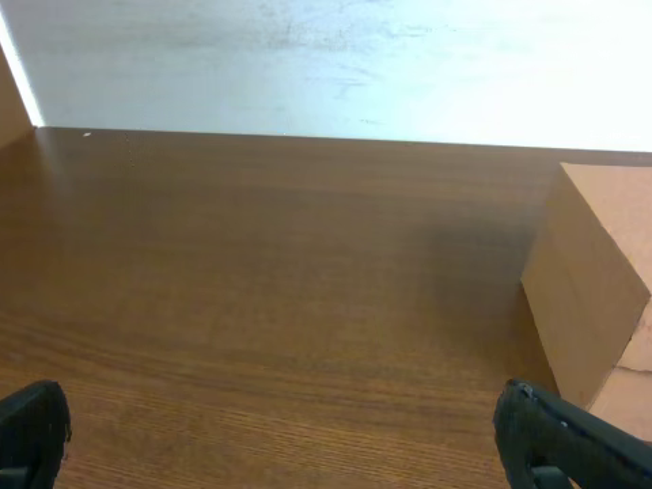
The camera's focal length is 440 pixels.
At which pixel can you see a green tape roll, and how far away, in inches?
not in view
Give a pixel on the white wall, and its distance along the optical axis in inches.
x=366, y=61, 21.5 inches
